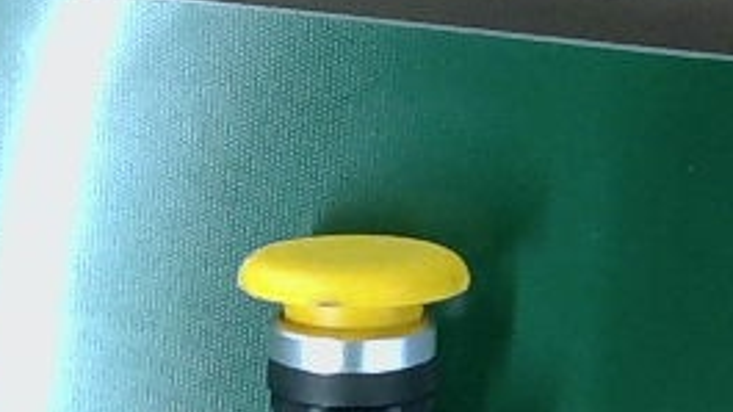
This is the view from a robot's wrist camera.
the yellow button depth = 210mm
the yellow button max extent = 39mm
